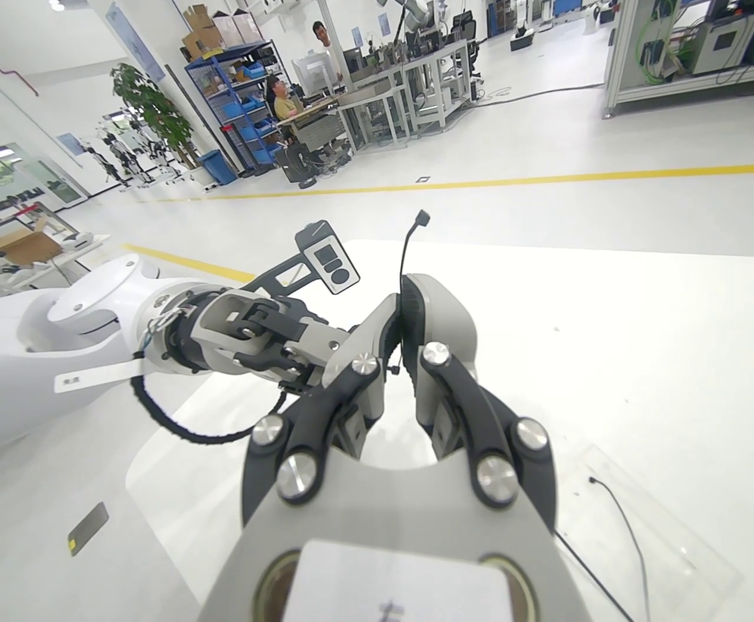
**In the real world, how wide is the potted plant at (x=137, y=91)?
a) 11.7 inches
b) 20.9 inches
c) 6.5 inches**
b

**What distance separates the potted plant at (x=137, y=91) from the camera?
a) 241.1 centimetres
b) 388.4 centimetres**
b

